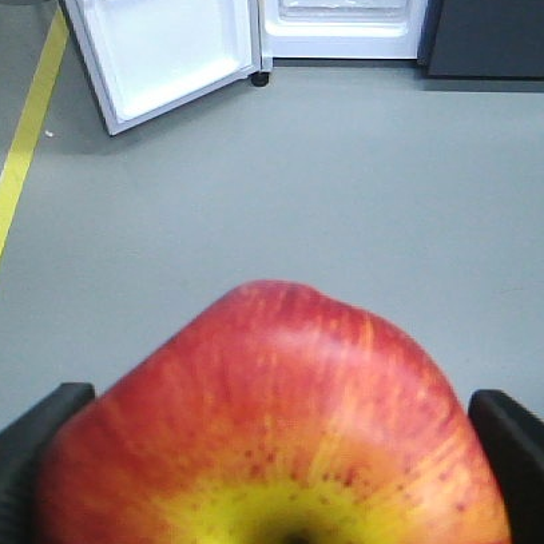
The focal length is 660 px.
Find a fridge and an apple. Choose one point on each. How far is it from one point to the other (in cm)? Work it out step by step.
Fridge: at (163, 36), depth ≈ 129.7 cm
Apple: at (289, 460), depth ≈ 8.9 cm
Gap in the image plane ≈ 54.0 cm
Depth gap = 129.7 - 8.9 = 120.8 cm
Distance = √(gap in the image plane² + depth gap²) = √(54.0² + 120.8²) = 132.3 cm
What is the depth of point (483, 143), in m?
1.44
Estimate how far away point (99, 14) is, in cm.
117.3
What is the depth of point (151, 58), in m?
1.32
